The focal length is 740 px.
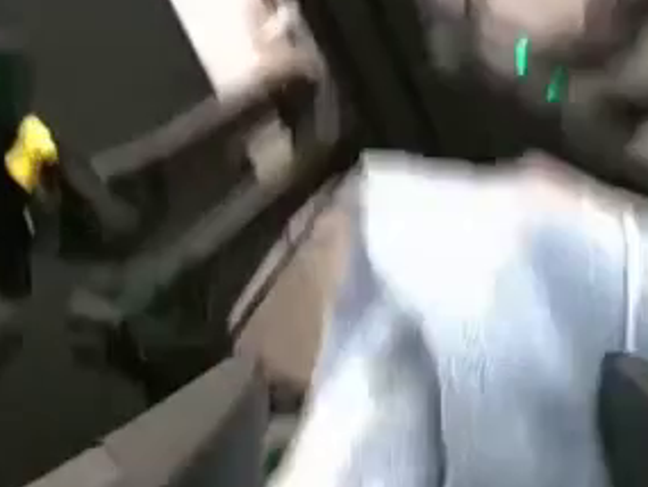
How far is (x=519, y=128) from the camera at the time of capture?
29.2 cm

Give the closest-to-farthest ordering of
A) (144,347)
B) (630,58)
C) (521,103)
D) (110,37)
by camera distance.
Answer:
(521,103), (144,347), (630,58), (110,37)

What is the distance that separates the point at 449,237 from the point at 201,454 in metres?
0.054

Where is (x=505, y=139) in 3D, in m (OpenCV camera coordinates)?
(0.074, -0.042, 0.297)

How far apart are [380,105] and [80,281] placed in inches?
9.94

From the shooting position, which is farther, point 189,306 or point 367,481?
point 189,306

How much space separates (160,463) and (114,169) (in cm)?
40.9

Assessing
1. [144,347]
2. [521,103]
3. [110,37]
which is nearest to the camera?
[521,103]

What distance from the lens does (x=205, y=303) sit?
0.491m

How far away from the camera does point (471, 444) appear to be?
10.2cm

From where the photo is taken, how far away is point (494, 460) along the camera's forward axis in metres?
0.102

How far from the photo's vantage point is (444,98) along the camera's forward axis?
295mm

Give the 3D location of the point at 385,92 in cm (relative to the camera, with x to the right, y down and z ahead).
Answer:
(2.5, -6.1, 29.8)

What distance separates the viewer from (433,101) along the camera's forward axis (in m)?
0.296

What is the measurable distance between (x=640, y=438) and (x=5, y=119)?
15.34 inches

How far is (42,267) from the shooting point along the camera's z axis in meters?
0.453

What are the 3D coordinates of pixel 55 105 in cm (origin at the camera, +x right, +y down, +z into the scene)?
(-76.3, -39.2, 213.4)

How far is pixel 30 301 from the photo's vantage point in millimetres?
458

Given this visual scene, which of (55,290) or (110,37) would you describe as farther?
(110,37)

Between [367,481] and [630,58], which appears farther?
[630,58]

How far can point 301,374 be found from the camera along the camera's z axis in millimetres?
539

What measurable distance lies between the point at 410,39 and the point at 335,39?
30 millimetres

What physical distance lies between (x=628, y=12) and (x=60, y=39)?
1.858m
